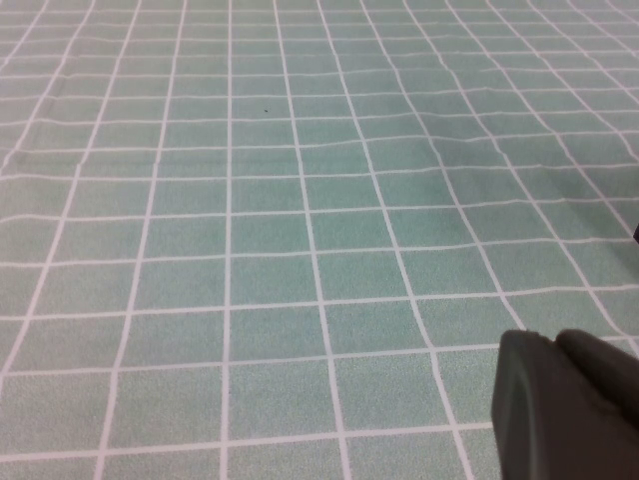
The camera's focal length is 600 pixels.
Prompt: Camera-to-spot at pixel (64, 164) range?
Response: 0.393m

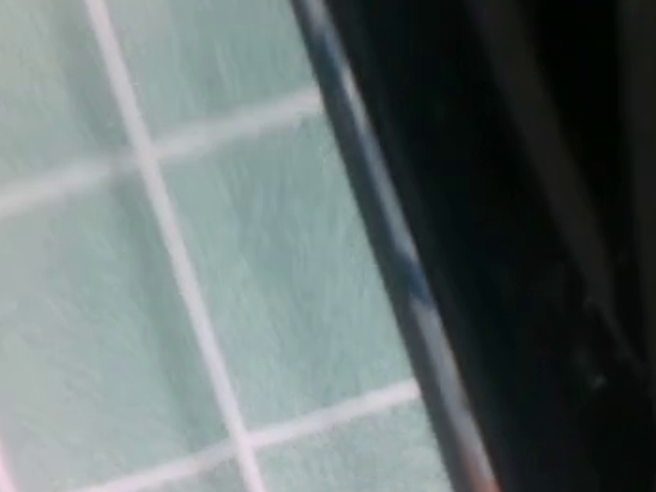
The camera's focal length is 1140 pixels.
Prompt: Camera-to-spot at pixel (212, 470) range?
Response: 0.196m

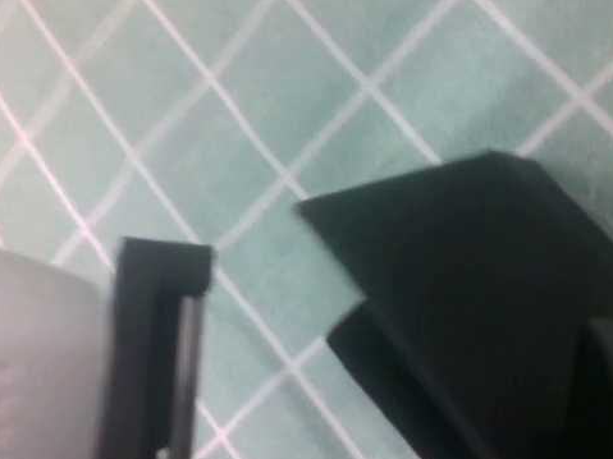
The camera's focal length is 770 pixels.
Prompt: Camera-to-spot at pixel (140, 169) range?
Response: 0.334m

